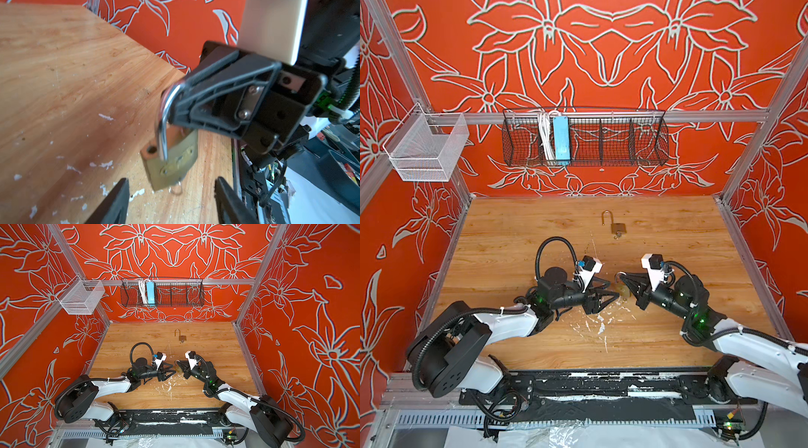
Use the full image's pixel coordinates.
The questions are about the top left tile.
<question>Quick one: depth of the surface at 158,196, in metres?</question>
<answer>Depth: 0.244 metres.</answer>
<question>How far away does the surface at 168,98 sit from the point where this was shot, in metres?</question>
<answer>I'd estimate 0.077 metres.</answer>
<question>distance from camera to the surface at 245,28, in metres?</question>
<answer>Approximately 0.131 metres.</answer>
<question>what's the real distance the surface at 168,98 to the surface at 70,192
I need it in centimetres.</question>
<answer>Estimated: 20.3 centimetres.</answer>
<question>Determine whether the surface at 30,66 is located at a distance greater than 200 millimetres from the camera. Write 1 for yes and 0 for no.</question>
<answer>1</answer>
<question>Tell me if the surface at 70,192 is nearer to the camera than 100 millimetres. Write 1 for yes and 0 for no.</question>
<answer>0</answer>
